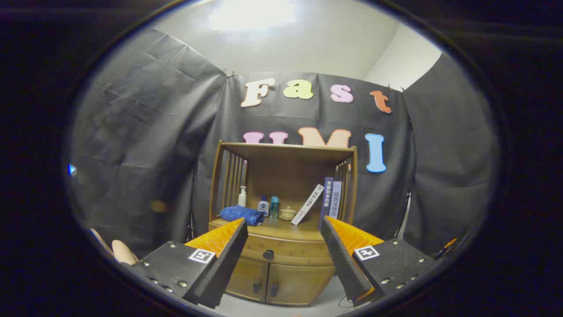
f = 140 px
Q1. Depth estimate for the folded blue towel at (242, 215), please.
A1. Relative to the camera, the folded blue towel at (242, 215) sits at a depth of 54.8cm.

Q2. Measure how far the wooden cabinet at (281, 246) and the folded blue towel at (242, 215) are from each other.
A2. Measured in 3D, the distance from the wooden cabinet at (281, 246) to the folded blue towel at (242, 215) is 22.4cm.

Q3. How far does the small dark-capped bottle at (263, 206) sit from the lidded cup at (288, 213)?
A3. The Euclidean distance from the lidded cup at (288, 213) to the small dark-capped bottle at (263, 206) measures 15.0cm.

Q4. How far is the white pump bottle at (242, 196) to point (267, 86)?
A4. The white pump bottle at (242, 196) and point (267, 86) are 105.2cm apart.

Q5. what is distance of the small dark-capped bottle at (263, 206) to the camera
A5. The range from the camera to the small dark-capped bottle at (263, 206) is 74.9cm.

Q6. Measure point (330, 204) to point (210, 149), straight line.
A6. Going straight from point (330, 204) to point (210, 149) covers 84.8cm.

